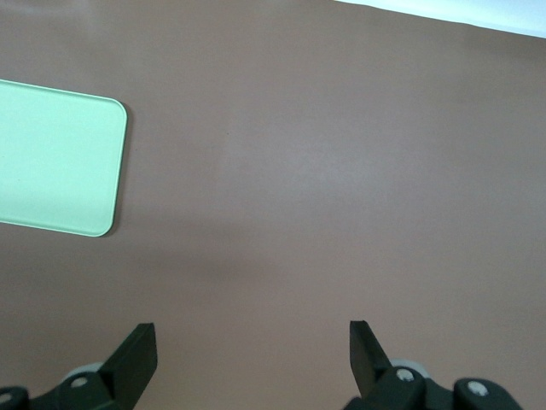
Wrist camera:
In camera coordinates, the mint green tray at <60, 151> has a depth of 62.6cm.
